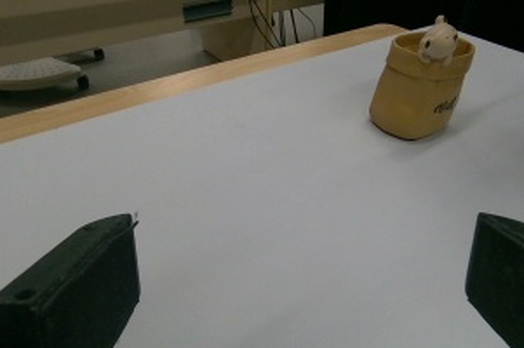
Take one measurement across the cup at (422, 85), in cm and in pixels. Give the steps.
Actual span ≈ 7.1 cm
Edge pixels: (383, 71), (457, 98)
Span in pixels = √((457 - 383)² + (98 - 71)²) = 79 px
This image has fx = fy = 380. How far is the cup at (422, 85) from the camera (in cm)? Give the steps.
Depth = focal length × actual span / span in pixels = 380 × 7.1 / 79 = 34.2 cm
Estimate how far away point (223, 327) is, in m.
0.212
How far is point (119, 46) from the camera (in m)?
2.122
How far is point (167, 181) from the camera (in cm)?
30.7
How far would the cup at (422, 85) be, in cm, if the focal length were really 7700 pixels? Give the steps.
Depth = focal length × actual span / span in pixels = 7700 × 7.1 / 79 = 692.0 cm
